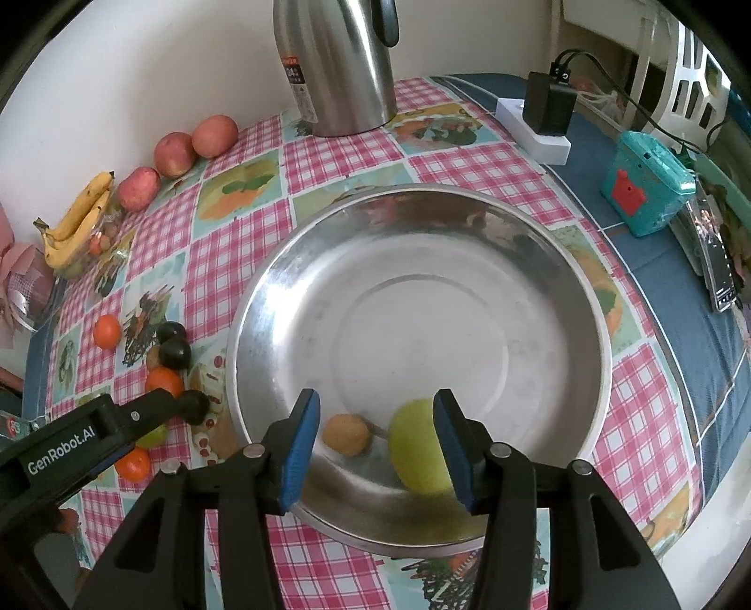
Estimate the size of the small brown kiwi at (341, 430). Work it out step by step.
Actual size ≈ 2.7 cm
Endpoints: (326, 422), (369, 446)
Size in the image = √((369 - 326)² + (446 - 422)²) = 49 px
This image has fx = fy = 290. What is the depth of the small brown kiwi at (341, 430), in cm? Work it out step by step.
Distance from the camera = focal length · actual size / size in the image = 290 · 2.7 / 49 = 16.0 cm
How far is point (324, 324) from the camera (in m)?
0.195
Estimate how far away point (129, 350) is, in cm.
22.0
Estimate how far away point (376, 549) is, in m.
0.107
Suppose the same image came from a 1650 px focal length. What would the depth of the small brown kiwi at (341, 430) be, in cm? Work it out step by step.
Distance from the camera = focal length · actual size / size in the image = 1650 · 2.7 / 49 = 90.9 cm
